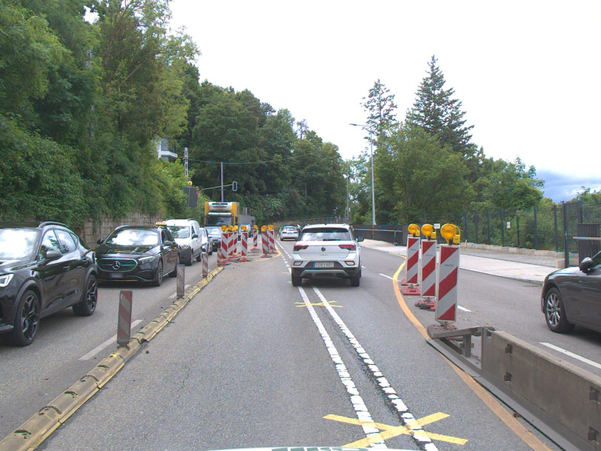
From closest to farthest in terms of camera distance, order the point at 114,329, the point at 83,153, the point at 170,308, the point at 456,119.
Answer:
the point at 114,329, the point at 170,308, the point at 83,153, the point at 456,119

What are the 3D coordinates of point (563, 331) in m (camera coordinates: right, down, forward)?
(3.85, 1.47, 9.00)

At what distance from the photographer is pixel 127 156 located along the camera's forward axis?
2870 cm

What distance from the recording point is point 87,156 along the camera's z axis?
23.6 metres

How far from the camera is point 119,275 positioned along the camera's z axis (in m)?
15.0

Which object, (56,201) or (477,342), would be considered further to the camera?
(56,201)

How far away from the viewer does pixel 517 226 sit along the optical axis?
35.6 m

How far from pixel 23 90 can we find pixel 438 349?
42.1ft

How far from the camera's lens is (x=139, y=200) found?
1213 inches

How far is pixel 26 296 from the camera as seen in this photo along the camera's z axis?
7.42 m

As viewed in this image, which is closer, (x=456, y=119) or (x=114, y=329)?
(x=114, y=329)

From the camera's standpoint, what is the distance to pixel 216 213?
1923 inches

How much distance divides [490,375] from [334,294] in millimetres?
7927

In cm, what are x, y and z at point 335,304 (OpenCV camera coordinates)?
(69, 149, 1209)

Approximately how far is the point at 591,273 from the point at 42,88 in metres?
14.9

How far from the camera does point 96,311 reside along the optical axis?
410 inches

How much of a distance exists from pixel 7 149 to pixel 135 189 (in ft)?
53.5

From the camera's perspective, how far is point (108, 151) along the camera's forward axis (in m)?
25.9

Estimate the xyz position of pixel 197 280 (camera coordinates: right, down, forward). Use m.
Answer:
(-2.95, 1.50, 17.39)

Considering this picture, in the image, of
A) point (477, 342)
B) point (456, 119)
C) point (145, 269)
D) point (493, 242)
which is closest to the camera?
point (477, 342)

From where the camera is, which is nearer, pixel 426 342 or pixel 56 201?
pixel 426 342

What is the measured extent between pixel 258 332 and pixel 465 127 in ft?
189

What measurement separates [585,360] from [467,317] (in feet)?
10.8
